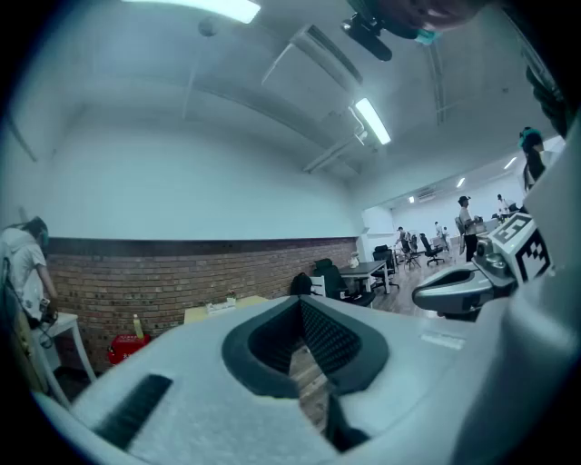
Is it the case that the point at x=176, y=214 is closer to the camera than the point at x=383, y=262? Yes
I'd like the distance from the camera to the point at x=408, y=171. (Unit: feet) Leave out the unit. 7.9
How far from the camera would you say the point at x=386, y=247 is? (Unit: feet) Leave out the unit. 10.3
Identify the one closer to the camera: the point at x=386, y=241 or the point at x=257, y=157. point at x=257, y=157
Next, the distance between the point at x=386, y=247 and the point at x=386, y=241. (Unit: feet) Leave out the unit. 8.2
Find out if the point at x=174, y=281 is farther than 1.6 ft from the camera Yes
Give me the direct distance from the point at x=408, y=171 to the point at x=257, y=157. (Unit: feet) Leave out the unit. 10.5
